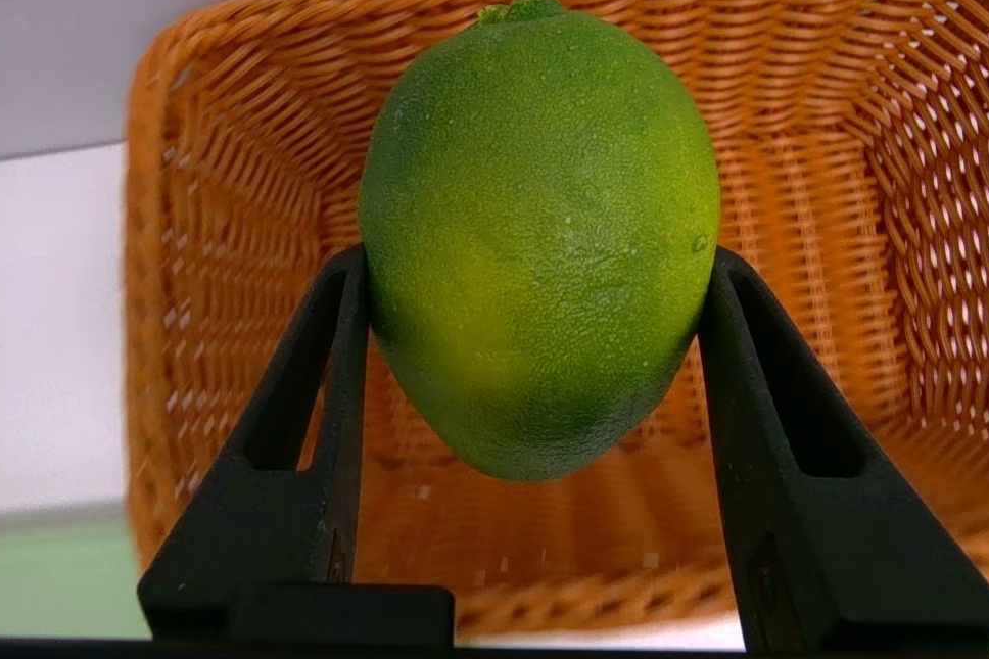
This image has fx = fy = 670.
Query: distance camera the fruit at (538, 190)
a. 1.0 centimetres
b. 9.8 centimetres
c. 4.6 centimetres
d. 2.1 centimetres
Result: b
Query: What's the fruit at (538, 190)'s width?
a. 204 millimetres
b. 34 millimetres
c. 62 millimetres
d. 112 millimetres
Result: c
